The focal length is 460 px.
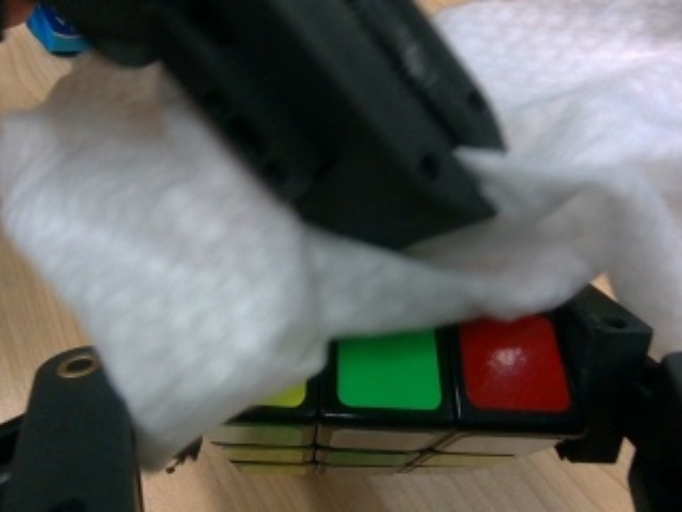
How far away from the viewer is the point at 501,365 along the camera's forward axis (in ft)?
0.274

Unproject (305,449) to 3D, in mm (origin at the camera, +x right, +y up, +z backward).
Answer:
(-7, -39, -93)

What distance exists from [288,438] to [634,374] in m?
0.062

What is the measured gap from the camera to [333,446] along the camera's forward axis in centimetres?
9.0

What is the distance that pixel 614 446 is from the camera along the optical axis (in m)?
0.088

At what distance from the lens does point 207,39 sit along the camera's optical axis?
42 mm

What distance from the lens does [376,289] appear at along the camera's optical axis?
5.6 centimetres

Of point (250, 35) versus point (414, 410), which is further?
point (414, 410)

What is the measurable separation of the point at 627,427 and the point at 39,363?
0.174 m

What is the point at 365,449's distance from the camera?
9.1 cm

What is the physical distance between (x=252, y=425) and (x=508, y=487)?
117 millimetres

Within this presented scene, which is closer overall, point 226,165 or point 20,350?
point 226,165

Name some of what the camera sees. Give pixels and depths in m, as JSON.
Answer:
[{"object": "puzzle cube", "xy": [397, 374], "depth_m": 0.081}]

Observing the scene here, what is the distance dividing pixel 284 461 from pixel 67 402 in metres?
0.055

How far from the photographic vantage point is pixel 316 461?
104mm

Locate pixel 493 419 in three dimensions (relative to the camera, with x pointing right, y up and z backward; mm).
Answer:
(25, -27, -79)

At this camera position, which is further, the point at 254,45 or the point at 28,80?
the point at 28,80

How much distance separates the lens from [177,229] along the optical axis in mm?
50
